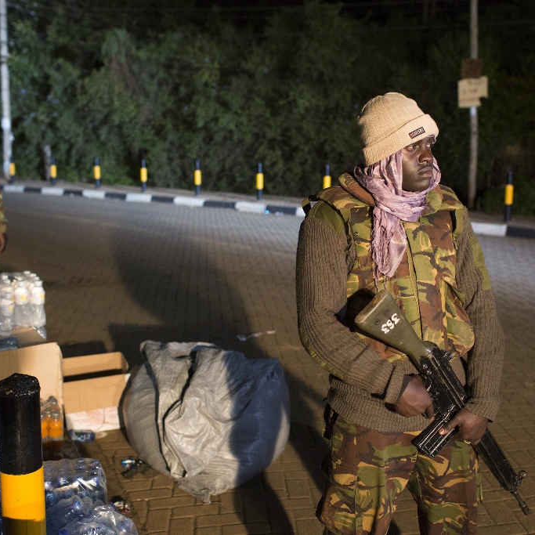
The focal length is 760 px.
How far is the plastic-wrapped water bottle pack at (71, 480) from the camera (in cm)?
329.7
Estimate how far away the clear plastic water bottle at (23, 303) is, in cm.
517.6
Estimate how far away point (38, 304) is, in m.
5.30
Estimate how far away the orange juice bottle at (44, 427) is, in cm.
413.7
